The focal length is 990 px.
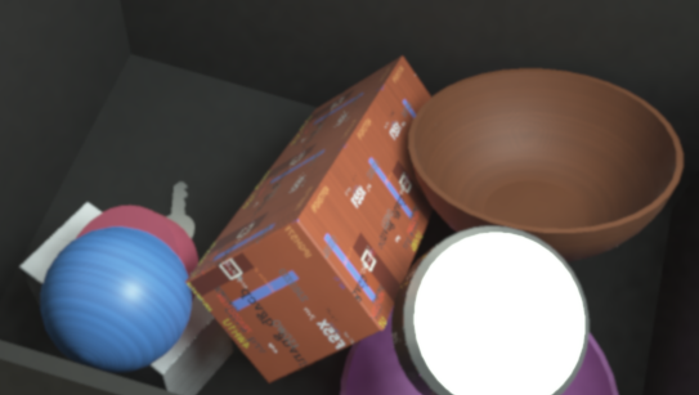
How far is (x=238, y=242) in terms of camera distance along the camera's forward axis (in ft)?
1.477

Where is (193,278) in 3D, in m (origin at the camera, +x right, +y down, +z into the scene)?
(-0.070, 0.036, 0.449)

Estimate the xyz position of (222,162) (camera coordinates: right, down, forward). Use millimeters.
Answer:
(-84, -23, 661)

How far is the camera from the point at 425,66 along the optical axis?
24.33 inches

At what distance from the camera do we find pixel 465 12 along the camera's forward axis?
22.36 inches

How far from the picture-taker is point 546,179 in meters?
0.570

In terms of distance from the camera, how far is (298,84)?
67.3 centimetres

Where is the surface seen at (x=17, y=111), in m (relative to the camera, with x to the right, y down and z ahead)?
(-0.182, -0.047, 0.555)

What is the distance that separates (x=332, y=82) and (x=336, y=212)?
0.750 feet

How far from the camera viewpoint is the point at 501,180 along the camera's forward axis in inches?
22.44

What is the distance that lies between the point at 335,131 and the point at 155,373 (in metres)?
0.158

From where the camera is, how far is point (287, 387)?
0.584 m

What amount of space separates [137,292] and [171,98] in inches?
11.02

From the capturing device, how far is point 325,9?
602mm

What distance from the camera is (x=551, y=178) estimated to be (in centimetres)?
57.0
